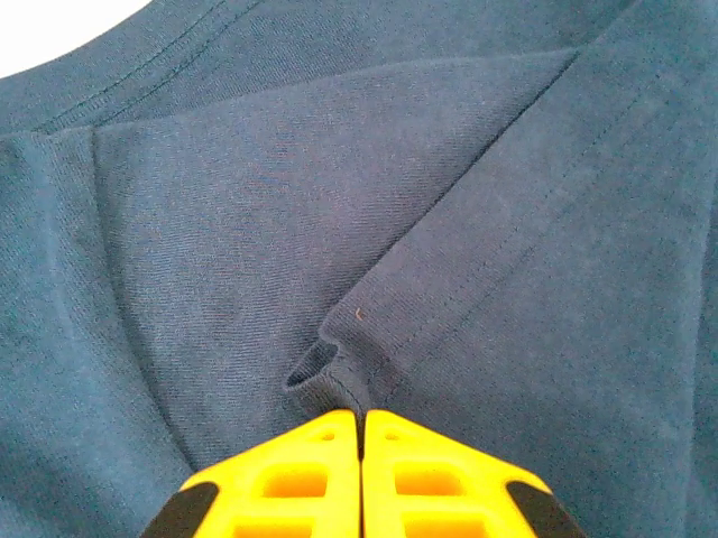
### Which is nearest the camera out of the surface at (536, 39) and the surface at (130, 481)? Use a full sentence.
In this photo, of the surface at (536, 39) and the surface at (130, 481), the one closer to the camera is the surface at (130, 481).

### If I'm looking through this camera, how far away is the surface at (67, 377), in inches? Use a full sentence.
The distance between the lens and the surface at (67, 377) is 4.1 in.

### What's the camera's distance to the surface at (266, 233), in inches? Use a full sentence.
The camera's distance to the surface at (266, 233) comes out to 4.4 in.

### Please report the distance between the lens and the surface at (333, 204). (Unit: inches) Use a full sentence.
Along the camera's viewing axis, the surface at (333, 204) is 4.4 in out.

### Tell me the distance from the viewpoint to the surface at (141, 343). (Unit: inches) Use a full sentence.
As far as I can tell, the surface at (141, 343) is 4.1 in from the camera.

### What's the distance to the surface at (195, 280) from the camera position, in inches? Use a full sentence.
The photo places the surface at (195, 280) at a depth of 4.2 in.

